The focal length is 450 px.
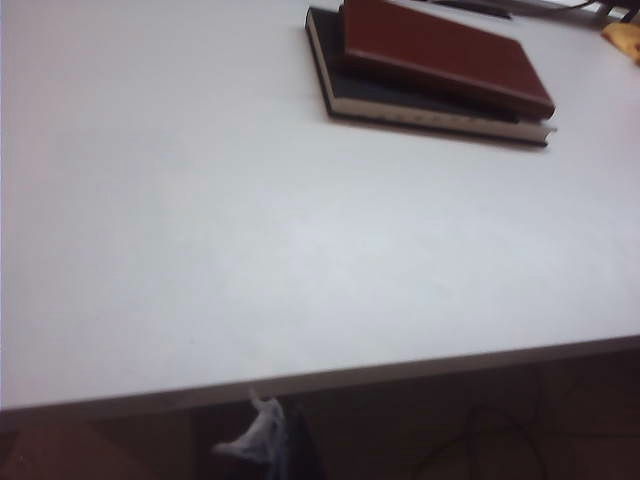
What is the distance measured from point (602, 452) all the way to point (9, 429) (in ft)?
4.297

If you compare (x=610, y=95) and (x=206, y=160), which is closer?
(x=206, y=160)

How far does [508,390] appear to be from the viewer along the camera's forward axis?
116.7 centimetres

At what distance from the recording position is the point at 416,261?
12.58 inches

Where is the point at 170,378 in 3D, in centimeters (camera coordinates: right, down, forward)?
(-7.7, 6.7, 22.1)

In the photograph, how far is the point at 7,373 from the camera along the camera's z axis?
0.204 metres

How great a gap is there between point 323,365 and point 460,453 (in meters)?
0.925

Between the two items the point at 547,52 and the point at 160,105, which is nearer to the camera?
the point at 160,105

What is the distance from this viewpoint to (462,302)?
0.305m

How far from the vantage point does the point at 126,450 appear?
83.6 cm

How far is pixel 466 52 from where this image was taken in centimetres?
47.6

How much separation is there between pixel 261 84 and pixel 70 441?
75.7 cm

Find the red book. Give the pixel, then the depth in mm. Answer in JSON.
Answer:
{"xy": [440, 55], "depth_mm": 455}

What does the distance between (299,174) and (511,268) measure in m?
0.175

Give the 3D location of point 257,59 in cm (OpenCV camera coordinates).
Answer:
(-7.0, -17.8, 44.6)

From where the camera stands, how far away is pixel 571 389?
1226 mm

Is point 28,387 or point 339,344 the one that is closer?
point 28,387

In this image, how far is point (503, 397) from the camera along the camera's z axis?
1.149m
